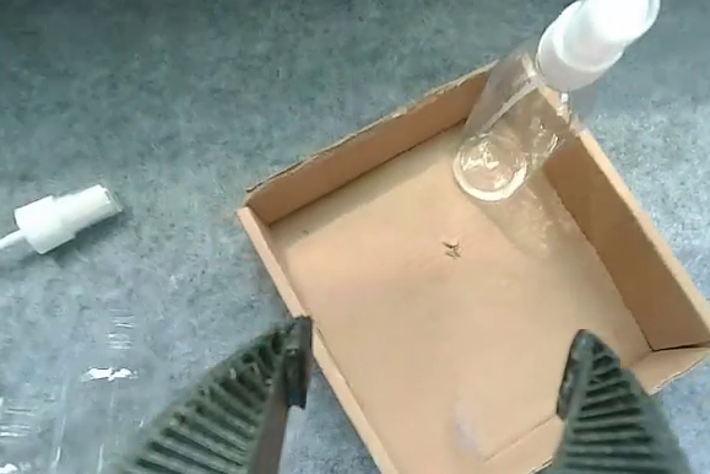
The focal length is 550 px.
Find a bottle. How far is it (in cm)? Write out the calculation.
Position in the image: (537, 95)
Opposite edges: (521, 46), (585, 114)
Size in pixels = sqrt((585 - 521)**2 + (114 - 46)**2) = 93 px
Physical size ~ 3.4 cm
Depth = focal length * physical size / size in pixels = 550 * 3.4 / 93 = 20.1 cm
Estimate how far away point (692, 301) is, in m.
0.234
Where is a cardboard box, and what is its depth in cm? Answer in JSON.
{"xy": [448, 303], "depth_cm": 26.9}
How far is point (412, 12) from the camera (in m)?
0.306
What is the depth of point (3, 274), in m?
0.264
